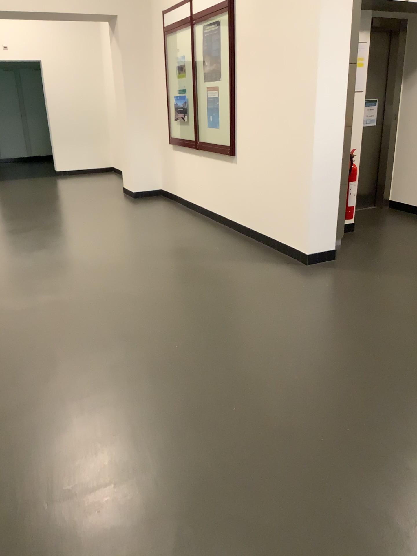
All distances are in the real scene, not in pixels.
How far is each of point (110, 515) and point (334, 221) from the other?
3047 mm

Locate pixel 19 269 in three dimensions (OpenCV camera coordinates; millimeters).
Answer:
(-1643, -23, 4043)

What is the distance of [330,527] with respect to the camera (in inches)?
60.6

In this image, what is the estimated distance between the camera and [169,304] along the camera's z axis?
3.28 metres

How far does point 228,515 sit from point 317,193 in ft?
8.96

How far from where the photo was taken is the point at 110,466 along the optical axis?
183 centimetres

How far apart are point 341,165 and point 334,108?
678 millimetres

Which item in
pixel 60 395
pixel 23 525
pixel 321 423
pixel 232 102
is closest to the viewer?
pixel 23 525

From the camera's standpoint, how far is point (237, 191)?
4.89 m

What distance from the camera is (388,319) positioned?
9.71 ft

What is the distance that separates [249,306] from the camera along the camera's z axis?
3.22 meters

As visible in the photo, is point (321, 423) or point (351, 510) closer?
point (351, 510)

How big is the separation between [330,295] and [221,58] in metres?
2.80

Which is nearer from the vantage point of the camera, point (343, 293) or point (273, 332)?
point (273, 332)

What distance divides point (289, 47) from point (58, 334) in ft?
9.24

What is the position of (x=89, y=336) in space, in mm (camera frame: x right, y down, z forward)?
(-731, 399, 2855)

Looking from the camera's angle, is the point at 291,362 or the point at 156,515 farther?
the point at 291,362

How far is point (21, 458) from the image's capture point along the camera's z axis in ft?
6.18

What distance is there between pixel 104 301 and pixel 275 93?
7.46 ft

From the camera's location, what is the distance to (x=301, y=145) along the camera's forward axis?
376cm

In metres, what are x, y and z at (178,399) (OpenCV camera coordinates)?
(-0.14, 0.62, 2.23)

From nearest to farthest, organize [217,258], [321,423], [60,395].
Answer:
[321,423] → [60,395] → [217,258]

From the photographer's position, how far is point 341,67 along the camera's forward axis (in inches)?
137
